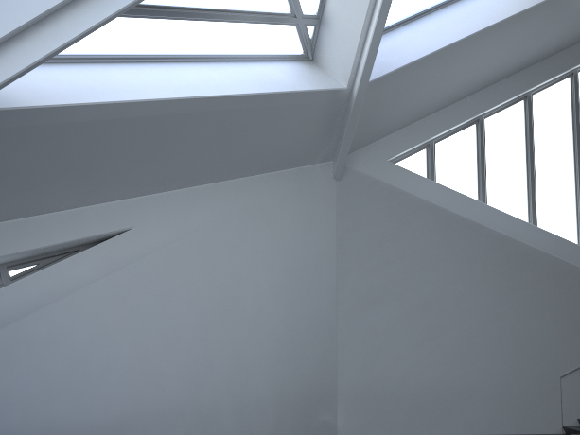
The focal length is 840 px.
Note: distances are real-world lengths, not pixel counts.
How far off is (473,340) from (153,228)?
27.2ft

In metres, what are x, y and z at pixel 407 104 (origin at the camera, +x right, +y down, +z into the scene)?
(2.58, -2.48, 18.55)

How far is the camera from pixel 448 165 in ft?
65.3

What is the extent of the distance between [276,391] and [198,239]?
3533 millimetres

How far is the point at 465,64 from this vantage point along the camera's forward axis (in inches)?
733

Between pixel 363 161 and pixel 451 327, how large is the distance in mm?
4202

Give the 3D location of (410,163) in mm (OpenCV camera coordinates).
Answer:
(2820, -1271, 19712)

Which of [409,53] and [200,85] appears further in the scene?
[409,53]

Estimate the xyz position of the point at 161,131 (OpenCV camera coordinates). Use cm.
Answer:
(-201, -134, 1325)

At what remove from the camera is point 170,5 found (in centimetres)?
1320

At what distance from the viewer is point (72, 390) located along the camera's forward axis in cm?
1212

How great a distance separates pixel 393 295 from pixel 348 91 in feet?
15.1

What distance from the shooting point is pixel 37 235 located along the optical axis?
12227 millimetres

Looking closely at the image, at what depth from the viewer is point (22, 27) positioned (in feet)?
32.0

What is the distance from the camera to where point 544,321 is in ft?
62.4

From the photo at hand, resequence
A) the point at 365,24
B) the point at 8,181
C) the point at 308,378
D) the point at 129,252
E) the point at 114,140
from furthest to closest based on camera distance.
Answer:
the point at 308,378 > the point at 365,24 > the point at 129,252 > the point at 114,140 > the point at 8,181

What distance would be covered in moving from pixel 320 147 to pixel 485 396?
6622 mm

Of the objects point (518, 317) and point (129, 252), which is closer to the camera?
point (129, 252)

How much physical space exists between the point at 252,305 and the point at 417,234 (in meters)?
4.86

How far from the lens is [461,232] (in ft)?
62.3

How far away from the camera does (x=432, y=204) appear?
62.3ft

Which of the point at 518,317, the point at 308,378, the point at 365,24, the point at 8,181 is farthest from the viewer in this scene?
the point at 518,317
